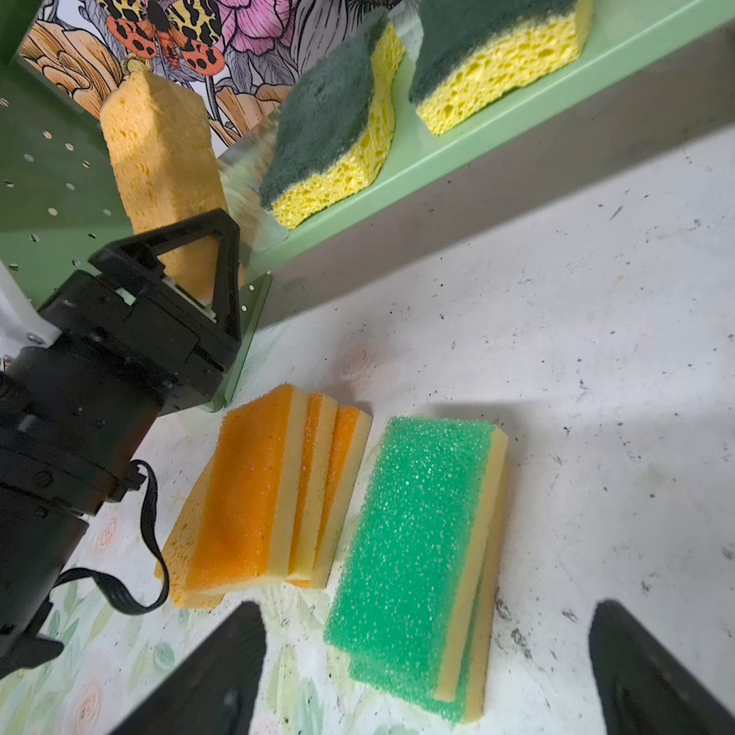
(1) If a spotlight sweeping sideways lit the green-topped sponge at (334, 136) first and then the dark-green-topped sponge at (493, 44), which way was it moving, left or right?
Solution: Right
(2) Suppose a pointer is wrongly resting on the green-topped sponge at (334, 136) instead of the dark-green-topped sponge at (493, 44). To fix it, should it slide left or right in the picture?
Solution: Right
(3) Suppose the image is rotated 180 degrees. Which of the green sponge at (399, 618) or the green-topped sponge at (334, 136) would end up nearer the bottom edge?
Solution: The green-topped sponge
